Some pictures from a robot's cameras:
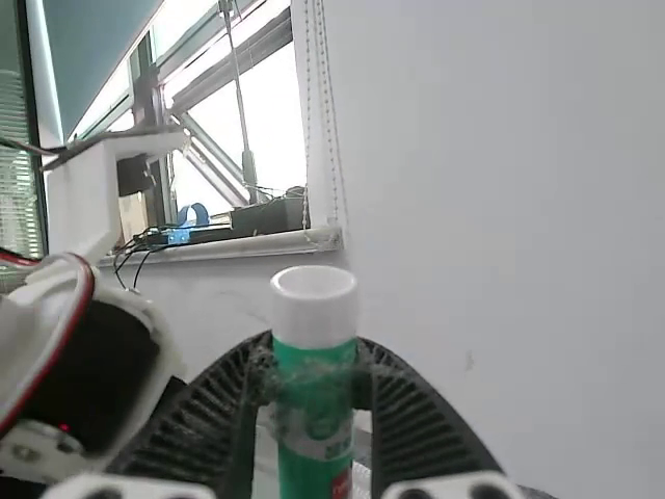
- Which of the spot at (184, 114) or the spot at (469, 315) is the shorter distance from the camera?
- The spot at (469, 315)
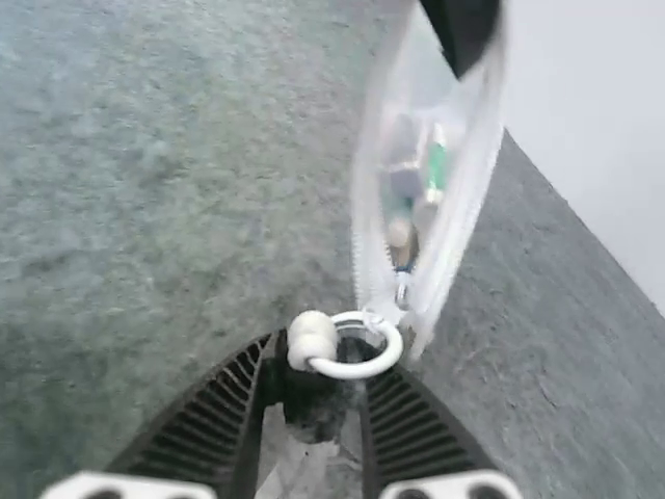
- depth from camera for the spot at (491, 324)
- 340 millimetres
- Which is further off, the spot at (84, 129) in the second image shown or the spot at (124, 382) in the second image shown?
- The spot at (84, 129) in the second image shown
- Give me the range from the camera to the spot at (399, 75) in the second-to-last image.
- 543 millimetres
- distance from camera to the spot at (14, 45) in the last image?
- 315 millimetres
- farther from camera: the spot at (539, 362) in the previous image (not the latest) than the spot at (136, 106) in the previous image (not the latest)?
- No
